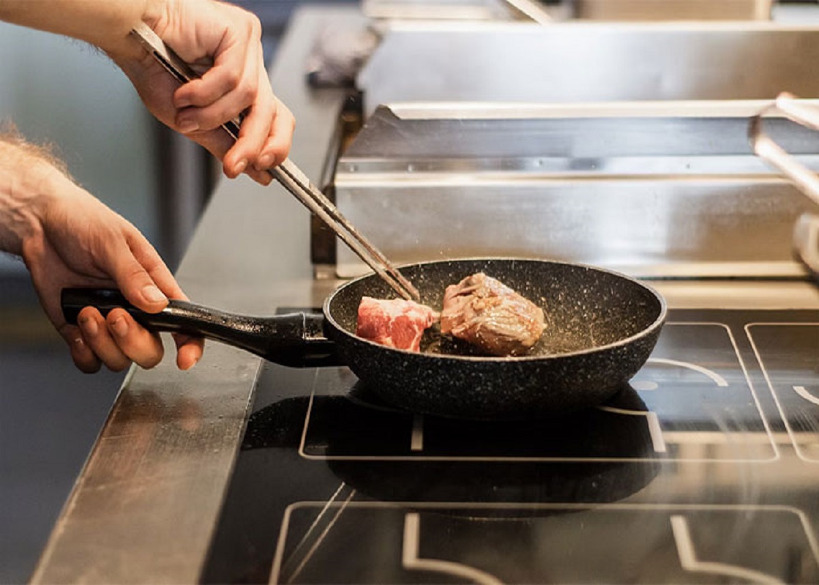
1. Let me know the length of the piece of meat in pan located at (x=491, y=316). I need it in inches.
close to 2.8 inches
2. Let me know the length of the pan rim located at (x=509, y=357). I need it in inches.
close to 8.8 inches
3. How about the piece of meat in pan located at (x=491, y=316), does it exceed 3 inches across? (Y/N)
N
